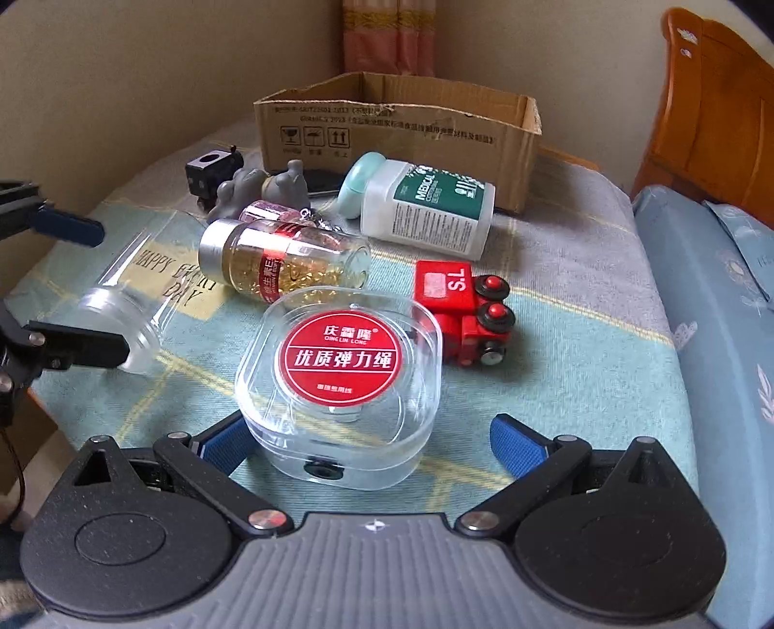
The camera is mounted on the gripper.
If the robot picked up the red toy truck, it would carry it to the red label located at (337, 359) by moving it to the left in the frame.
toward the red label located at (337, 359), the camera-relative depth direction for the green label located at (453, 193): closer
Considering only the image's vertical axis, the way the green label located at (453, 193) lies from the red label located at (337, 359) is up.
Considering only the image's vertical axis, the way the green label located at (453, 193) lies from the red toy truck is up.
